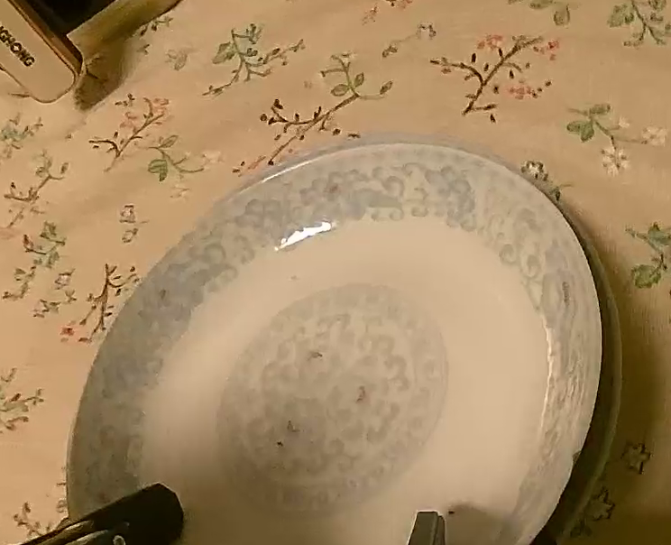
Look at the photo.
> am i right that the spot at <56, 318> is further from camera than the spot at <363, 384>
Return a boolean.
True
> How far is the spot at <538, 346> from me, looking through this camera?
6.5 inches.
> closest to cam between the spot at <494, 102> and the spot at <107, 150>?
The spot at <494, 102>.
